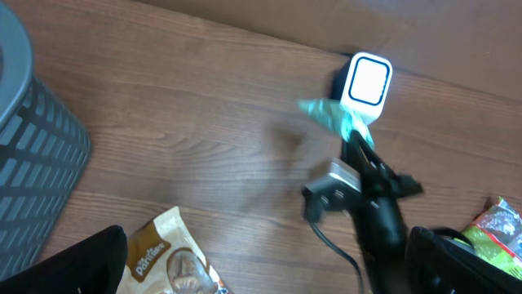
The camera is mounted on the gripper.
distance, fingertips to the tan bag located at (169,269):
370 millimetres
